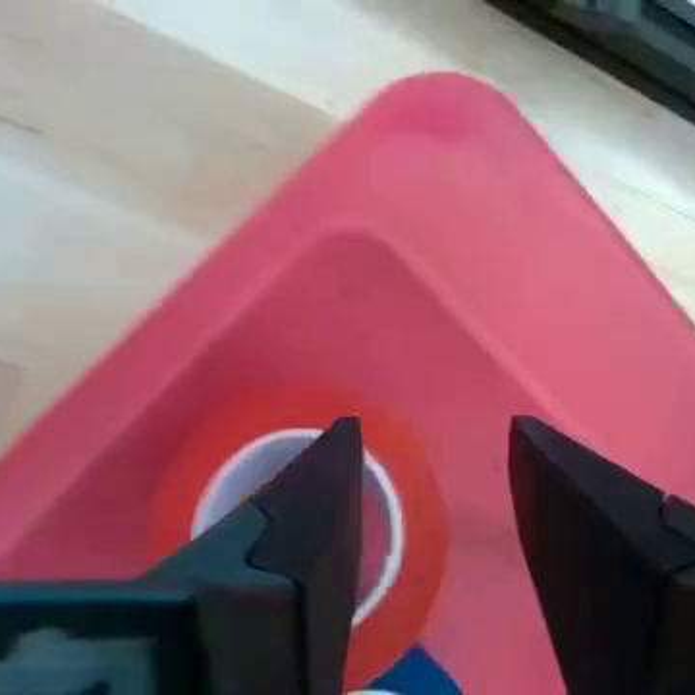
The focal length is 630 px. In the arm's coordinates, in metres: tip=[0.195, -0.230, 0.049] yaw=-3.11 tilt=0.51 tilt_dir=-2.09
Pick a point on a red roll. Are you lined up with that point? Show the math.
Red roll: pixel (419, 516)
Spot straight below the gripper: (406, 438)
Error right in the image ~ 0.001 m
Error up in the image ~ -0.016 m
Image right, in the arm's axes = (cos(yaw), sin(yaw)) = (cos(-3.11), sin(-3.11)) = (-1.000, -0.032)
Image up, in the arm's axes = (-sin(yaw), cos(yaw)) = (0.032, -1.000)
Move = error right * image right + error up * image up = 0.001 * (-1.000, -0.032) + (-0.016) * (0.032, -1.000) = (-0.002, 0.016) m
New position = tip + move = (0.195, -0.230) + (-0.002, 0.016) = (0.193, -0.214) m
Length of the move = sqrt((-0.002)**2 + 0.016**2) = 0.016 m
Lined up (within 0.02 m)? 0.016 < 0.02, so yes
